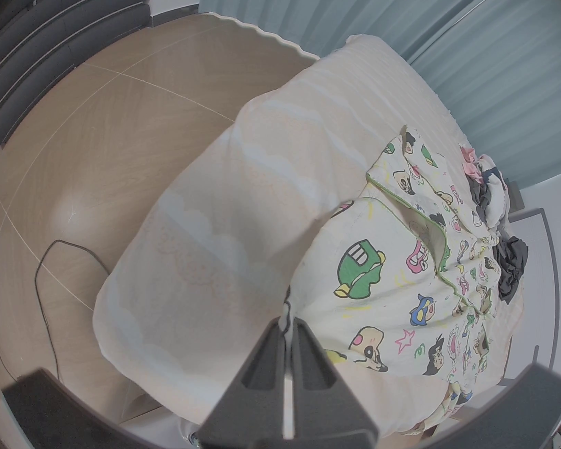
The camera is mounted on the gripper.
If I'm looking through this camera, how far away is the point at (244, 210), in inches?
5 in

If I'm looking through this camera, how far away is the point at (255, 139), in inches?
6 in

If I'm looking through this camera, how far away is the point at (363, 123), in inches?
8 in

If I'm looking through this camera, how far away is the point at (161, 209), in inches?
4 in

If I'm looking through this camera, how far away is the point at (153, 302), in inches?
4 in

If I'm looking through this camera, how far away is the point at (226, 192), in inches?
5 in

